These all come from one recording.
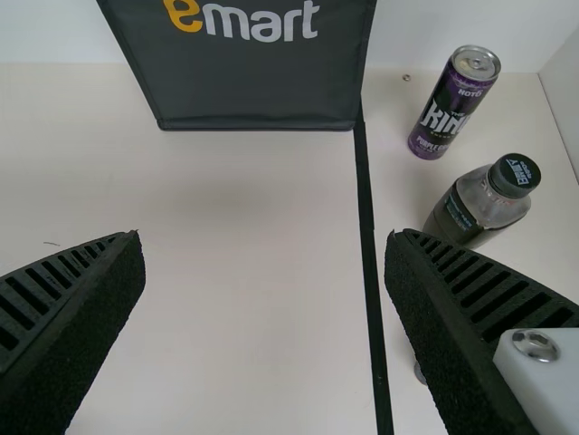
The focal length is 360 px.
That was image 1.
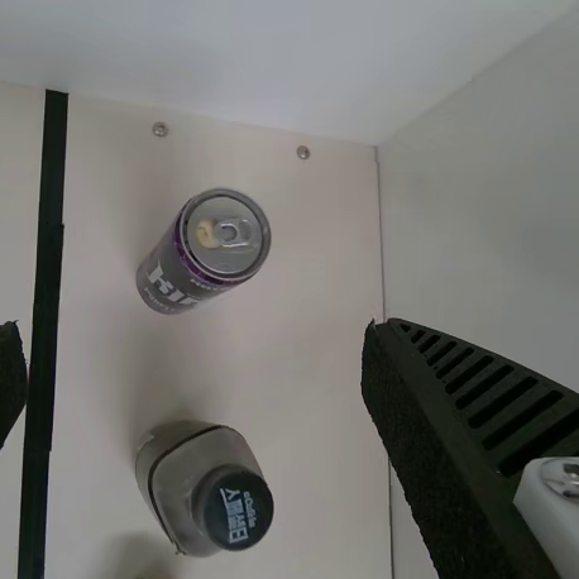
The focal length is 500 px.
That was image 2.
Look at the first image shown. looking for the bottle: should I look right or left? Right
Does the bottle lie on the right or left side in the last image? Left
